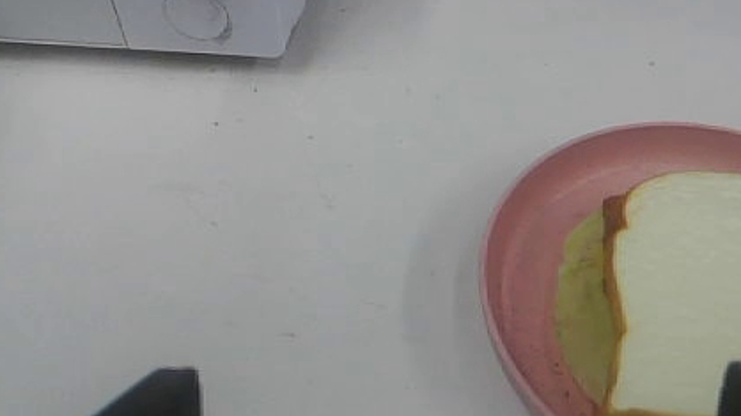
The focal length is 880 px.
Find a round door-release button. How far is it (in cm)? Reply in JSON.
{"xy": [197, 13], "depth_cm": 50.4}
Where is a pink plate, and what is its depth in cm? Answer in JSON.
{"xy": [562, 188], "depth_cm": 46.1}
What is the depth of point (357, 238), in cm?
45.7
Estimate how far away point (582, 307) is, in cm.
40.8
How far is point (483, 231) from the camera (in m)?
0.46
